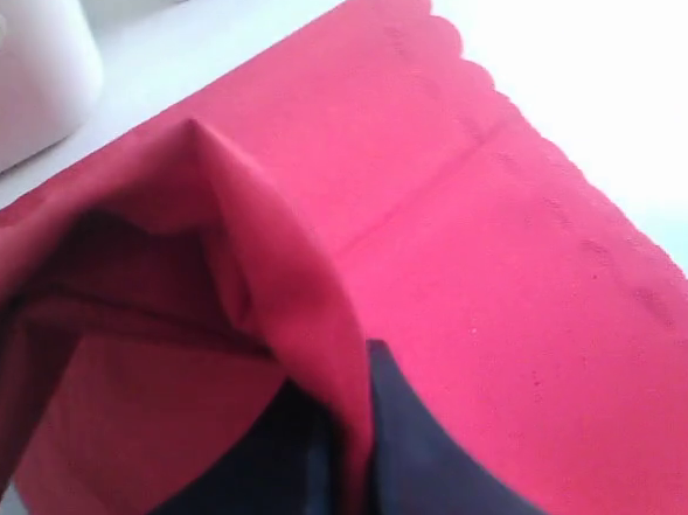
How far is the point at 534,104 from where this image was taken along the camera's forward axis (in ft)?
1.201

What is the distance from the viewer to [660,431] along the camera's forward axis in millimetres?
299

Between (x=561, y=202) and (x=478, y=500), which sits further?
(x=561, y=202)

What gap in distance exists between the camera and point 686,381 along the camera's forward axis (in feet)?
1.011

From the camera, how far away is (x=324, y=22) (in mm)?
375

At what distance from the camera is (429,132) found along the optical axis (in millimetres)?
350

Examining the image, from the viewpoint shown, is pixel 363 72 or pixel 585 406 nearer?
pixel 585 406

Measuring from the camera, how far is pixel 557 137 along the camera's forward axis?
35.8 cm

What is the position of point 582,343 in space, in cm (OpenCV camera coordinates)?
(12.7, 4.6, 31.2)

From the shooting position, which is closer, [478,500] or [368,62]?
[478,500]

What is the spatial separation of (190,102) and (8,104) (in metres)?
0.099

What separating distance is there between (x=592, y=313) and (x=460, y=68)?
17.2 cm

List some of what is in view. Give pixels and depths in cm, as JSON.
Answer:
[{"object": "red cloth", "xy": [534, 301], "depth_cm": 31.8}, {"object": "cream bin", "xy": [32, 78], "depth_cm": 29.1}]

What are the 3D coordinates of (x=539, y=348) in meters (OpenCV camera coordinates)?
(0.104, 0.048, 0.310)

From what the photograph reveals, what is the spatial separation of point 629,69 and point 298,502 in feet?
1.317

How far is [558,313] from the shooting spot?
317 millimetres

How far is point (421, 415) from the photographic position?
0.088 m

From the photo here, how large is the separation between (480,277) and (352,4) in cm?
20.4
